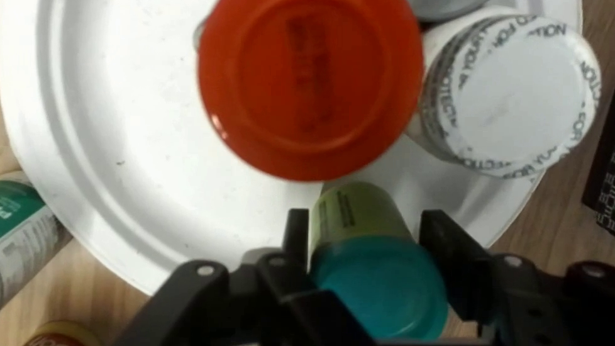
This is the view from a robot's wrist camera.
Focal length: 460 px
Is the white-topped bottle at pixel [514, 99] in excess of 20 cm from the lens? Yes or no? No
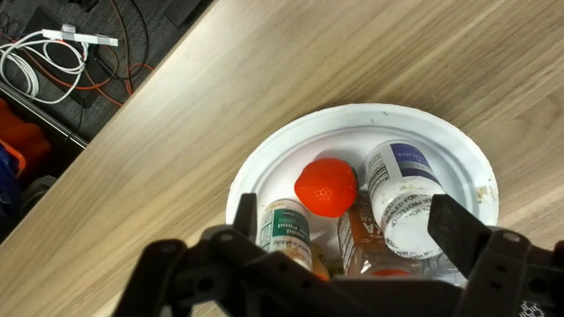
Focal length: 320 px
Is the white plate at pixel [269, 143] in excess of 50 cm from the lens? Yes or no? No
